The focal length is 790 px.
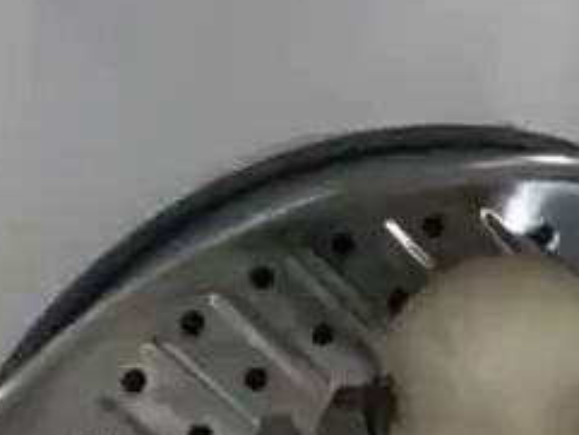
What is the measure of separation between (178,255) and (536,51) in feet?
0.79

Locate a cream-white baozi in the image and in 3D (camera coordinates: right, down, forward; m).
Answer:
(500, 356), at (0.053, 0.035, 0.191)

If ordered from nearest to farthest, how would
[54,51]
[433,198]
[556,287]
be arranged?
[556,287]
[433,198]
[54,51]

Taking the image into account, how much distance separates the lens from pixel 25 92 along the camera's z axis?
367mm

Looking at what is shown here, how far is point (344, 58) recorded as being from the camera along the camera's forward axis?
0.37 metres

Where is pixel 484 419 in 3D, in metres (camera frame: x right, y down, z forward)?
(0.048, 0.050, 0.188)

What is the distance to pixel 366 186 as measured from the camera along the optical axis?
20.0cm

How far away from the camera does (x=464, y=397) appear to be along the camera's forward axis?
19.1cm

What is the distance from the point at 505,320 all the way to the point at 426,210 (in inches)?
1.83

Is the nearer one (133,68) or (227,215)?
(227,215)

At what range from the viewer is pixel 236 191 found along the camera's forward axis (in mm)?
215

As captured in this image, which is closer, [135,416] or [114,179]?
[135,416]

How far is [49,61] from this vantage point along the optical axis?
36.5 cm

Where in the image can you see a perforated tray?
(178, 407)

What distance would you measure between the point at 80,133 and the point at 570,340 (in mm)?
249

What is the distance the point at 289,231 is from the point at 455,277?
4.9cm

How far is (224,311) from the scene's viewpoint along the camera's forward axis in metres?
0.23

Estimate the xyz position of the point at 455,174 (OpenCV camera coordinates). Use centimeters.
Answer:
(4.0, -1.0, 18.7)

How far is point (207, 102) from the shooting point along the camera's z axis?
37.1cm
